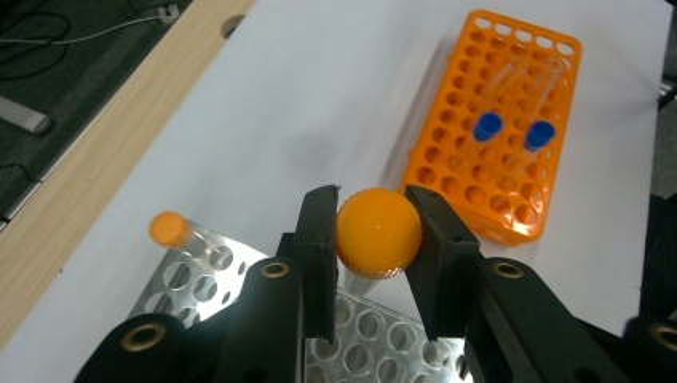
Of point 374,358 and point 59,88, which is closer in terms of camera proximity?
point 374,358

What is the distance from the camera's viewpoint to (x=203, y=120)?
0.382 meters

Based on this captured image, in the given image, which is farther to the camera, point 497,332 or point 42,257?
point 42,257

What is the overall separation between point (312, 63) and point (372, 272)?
37.2 cm

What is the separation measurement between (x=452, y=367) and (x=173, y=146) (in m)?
0.333

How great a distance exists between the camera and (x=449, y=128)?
0.324 meters

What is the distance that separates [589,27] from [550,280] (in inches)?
13.12

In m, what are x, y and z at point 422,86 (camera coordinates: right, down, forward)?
(0.097, -0.122, 0.401)

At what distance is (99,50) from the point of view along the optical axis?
1.272 m

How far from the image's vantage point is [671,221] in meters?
0.443

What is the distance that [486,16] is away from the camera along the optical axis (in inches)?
14.90

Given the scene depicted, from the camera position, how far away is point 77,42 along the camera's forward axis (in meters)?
1.285

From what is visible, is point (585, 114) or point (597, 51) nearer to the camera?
point (585, 114)

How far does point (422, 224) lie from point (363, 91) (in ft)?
1.089

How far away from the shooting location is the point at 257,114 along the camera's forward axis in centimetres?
38.6

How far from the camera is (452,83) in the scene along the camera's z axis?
1.161 ft

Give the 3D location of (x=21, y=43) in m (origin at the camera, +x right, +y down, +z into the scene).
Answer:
(-1.174, -0.549, 1.278)
